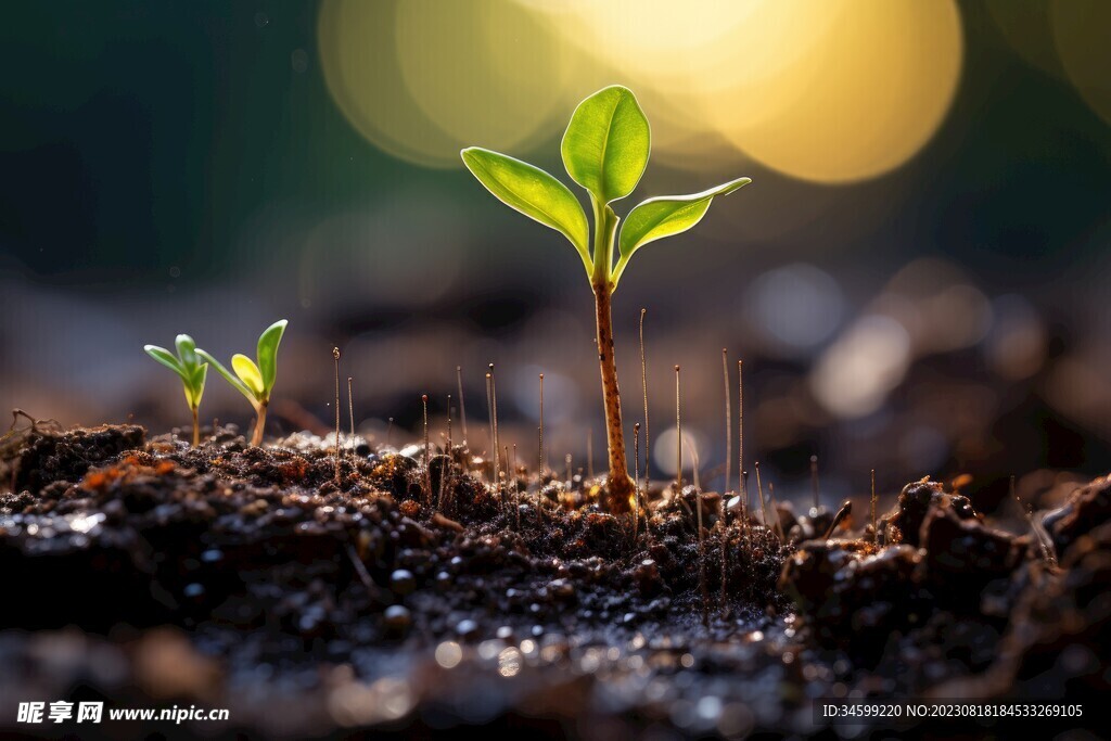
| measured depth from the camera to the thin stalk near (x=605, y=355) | 14 centimeters |
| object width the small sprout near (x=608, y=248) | 4 centimeters |
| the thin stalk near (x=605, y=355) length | 5 centimeters |
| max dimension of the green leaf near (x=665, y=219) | 2 centimeters |
